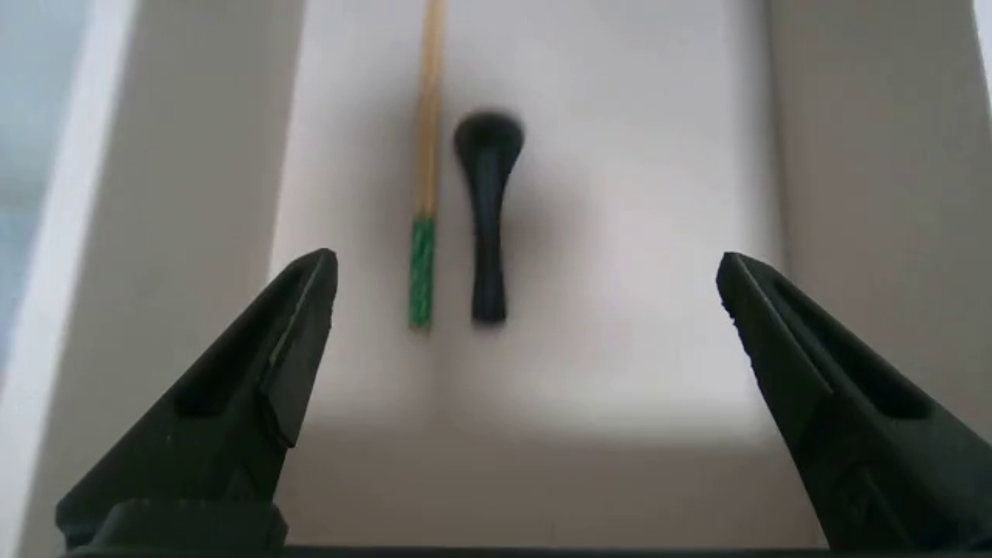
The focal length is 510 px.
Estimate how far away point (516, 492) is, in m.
0.296
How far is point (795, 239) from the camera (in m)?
0.311
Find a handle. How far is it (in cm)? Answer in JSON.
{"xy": [487, 134], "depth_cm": 32.4}
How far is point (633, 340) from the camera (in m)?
0.319
